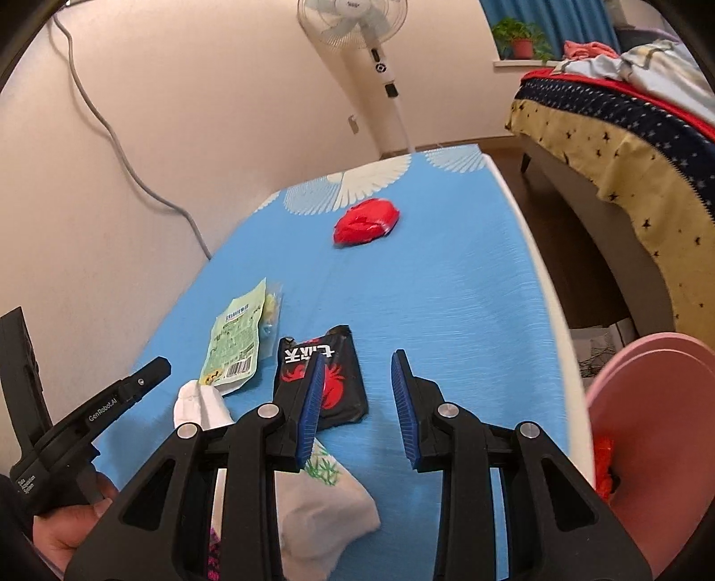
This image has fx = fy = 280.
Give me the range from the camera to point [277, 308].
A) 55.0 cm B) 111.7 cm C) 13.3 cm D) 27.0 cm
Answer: D
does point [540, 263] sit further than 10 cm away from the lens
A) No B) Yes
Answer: B
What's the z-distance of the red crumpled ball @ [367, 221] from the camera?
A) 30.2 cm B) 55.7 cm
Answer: A
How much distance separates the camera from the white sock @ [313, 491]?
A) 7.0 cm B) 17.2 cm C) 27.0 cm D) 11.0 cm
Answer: D
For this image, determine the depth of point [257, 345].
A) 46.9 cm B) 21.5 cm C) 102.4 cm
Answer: B
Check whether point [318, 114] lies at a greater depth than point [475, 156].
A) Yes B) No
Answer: A
